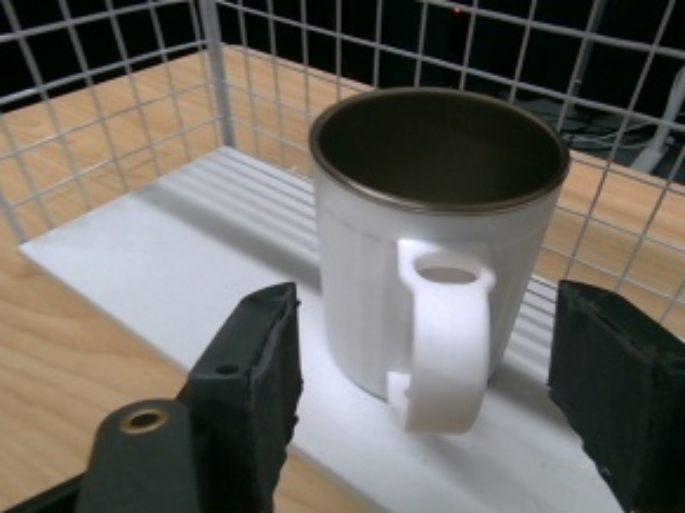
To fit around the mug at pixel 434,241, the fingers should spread 7.8 cm.
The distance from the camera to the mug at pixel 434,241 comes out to 15.6 cm.
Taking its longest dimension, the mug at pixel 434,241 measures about 12.7 cm.
